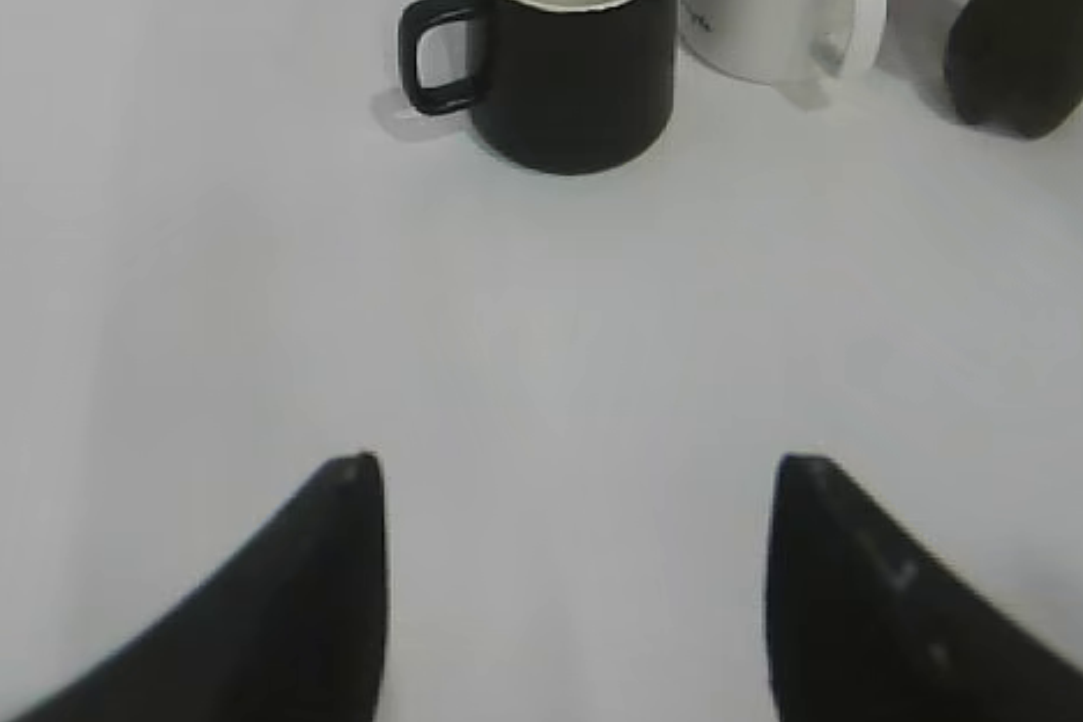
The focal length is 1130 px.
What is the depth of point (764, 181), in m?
0.472
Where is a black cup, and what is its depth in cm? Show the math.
Pixel: (581, 105)
Edge pixels: (399, 28), (674, 28)
Apparent size = 674 − 399 = 275 px
Actual size ≈ 10.9 cm
Distance = focal length × actual size / apparent size = 1130 × 10.9 / 275 = 44.8 cm
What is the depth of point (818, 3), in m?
0.475
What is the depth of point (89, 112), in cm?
49.8
